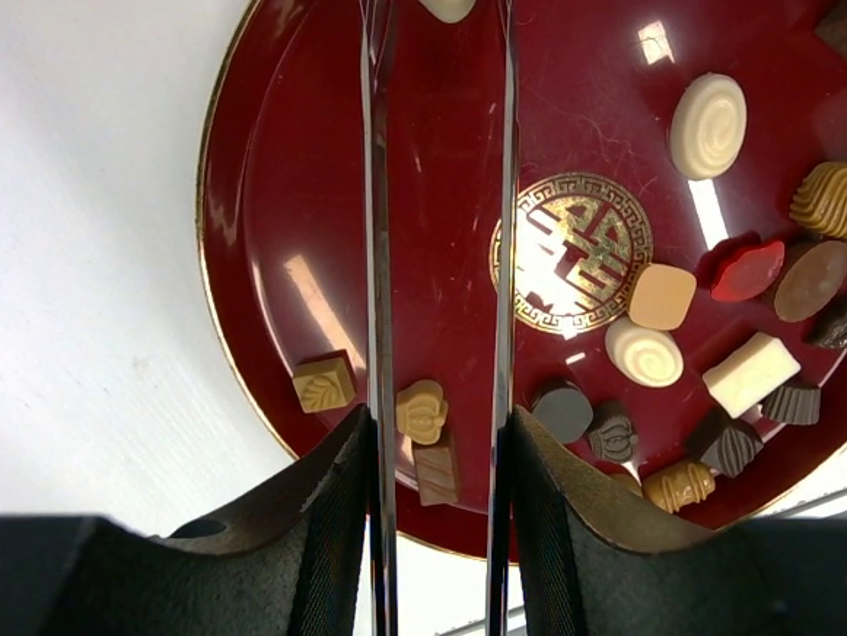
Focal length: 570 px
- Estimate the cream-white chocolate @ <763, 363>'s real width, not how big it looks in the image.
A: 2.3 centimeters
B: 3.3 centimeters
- A
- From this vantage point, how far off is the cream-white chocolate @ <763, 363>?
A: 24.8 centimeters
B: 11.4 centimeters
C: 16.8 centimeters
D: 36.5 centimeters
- A
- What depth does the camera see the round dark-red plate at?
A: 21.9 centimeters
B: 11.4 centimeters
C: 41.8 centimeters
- A
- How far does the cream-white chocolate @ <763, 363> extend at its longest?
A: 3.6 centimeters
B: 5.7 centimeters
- A
